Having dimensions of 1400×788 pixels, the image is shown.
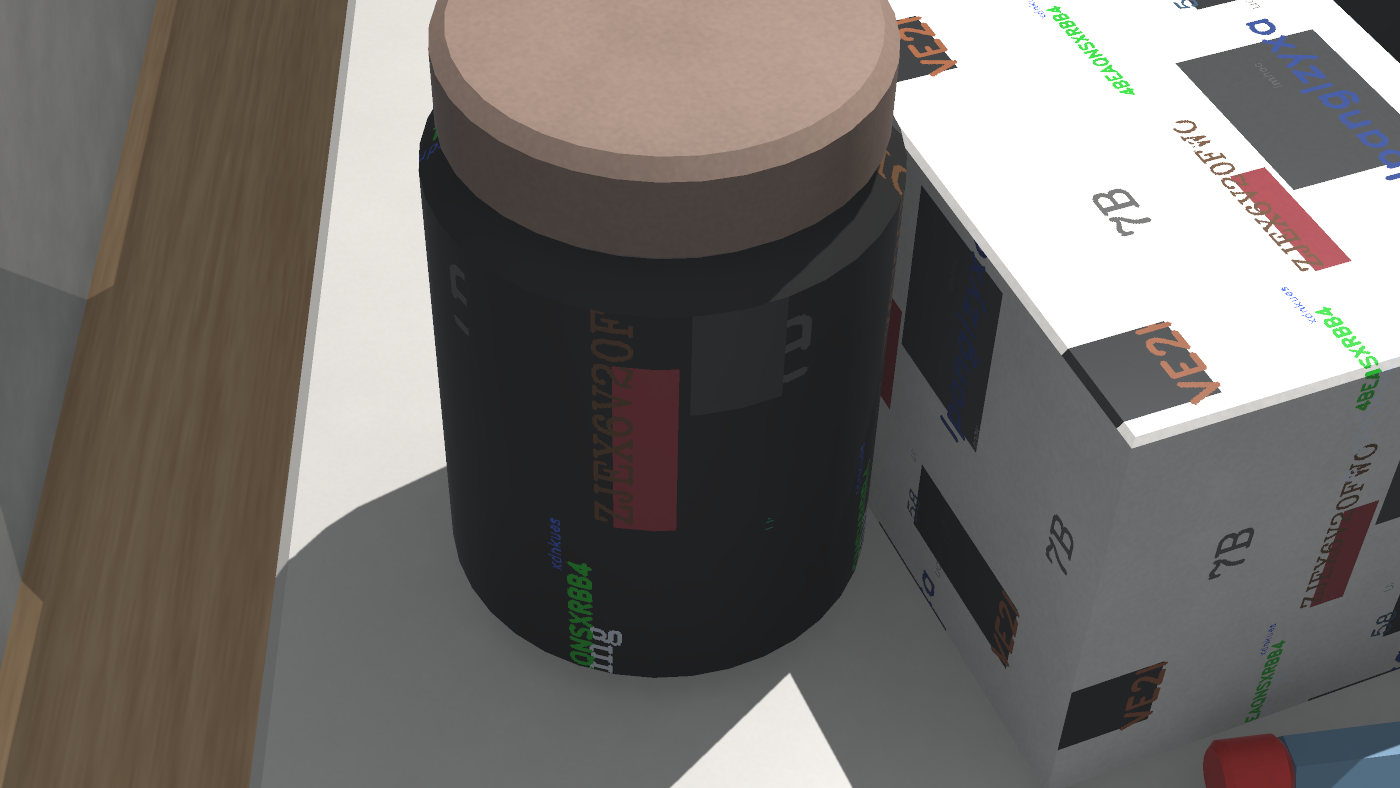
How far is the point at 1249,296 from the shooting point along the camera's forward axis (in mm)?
252

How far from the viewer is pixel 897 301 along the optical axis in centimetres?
28.8

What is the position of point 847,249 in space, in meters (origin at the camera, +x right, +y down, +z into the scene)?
(0.017, -0.017, 0.248)

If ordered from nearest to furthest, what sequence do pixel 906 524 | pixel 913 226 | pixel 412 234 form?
pixel 913 226
pixel 906 524
pixel 412 234

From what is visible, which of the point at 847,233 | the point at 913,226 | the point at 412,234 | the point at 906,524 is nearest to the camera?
the point at 847,233

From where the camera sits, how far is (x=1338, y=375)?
243 mm

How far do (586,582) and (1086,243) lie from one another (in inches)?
3.08

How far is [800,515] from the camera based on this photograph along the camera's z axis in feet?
0.903

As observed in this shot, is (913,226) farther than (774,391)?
Yes

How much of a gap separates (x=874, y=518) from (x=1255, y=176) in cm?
8.2

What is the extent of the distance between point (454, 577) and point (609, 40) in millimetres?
97

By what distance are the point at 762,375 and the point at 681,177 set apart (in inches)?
1.25

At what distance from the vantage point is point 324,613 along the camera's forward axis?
304 millimetres

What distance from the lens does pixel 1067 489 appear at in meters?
0.253

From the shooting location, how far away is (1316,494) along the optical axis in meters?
0.258

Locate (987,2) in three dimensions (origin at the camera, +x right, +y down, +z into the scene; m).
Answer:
(0.040, -0.055, 0.293)

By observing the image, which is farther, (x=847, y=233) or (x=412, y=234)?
(x=412, y=234)

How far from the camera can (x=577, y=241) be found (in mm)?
238

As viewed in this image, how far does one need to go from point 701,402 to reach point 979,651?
6.7cm

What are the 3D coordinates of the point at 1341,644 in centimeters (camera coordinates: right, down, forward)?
(8.8, 3.4, 28.8)

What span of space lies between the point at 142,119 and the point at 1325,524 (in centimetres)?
143.6

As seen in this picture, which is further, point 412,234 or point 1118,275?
point 412,234

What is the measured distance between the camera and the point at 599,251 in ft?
0.786
